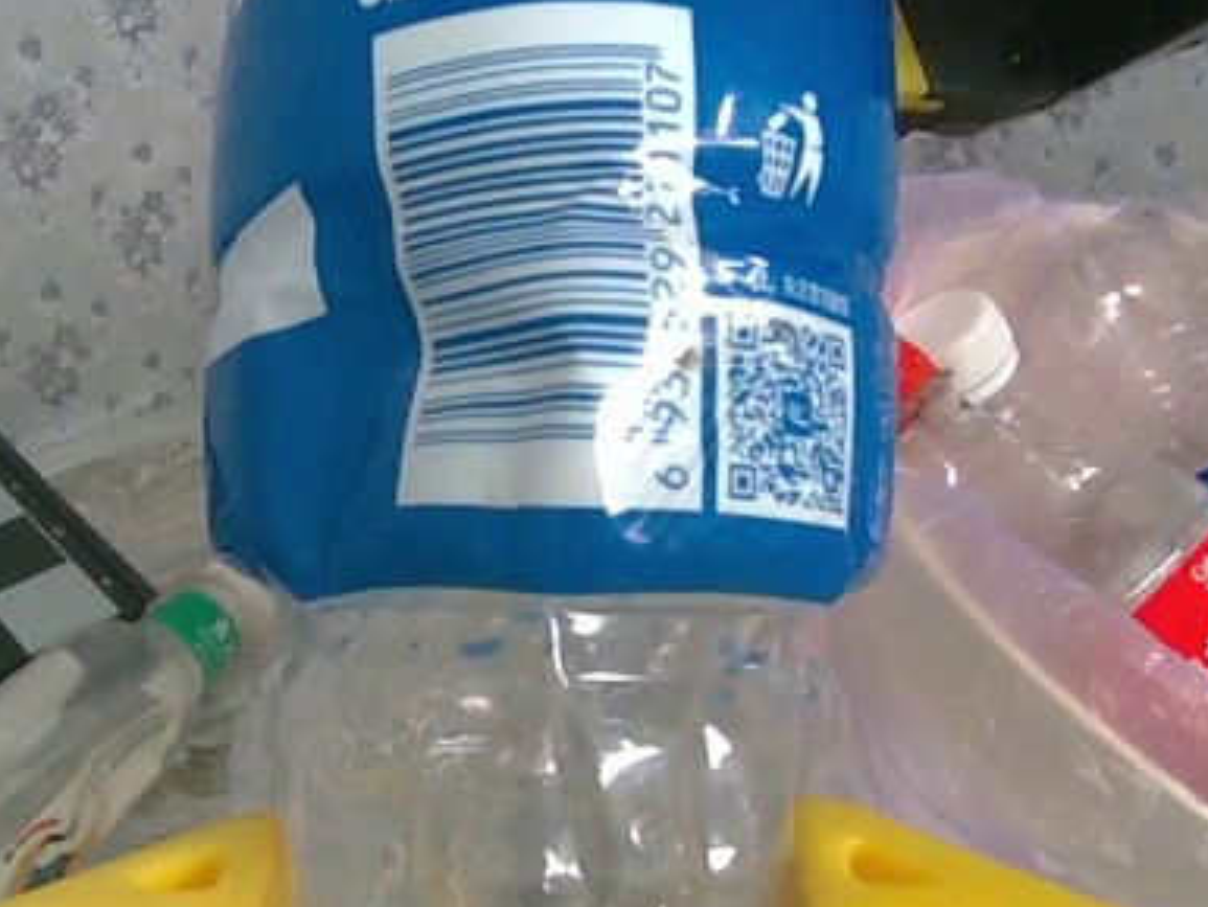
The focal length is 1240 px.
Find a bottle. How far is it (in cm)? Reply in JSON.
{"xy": [7, 795], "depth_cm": 42.1}
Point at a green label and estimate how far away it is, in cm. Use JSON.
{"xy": [196, 619], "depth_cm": 51.3}
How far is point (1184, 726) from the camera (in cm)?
17.9
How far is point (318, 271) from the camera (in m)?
0.08
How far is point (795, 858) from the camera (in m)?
0.08
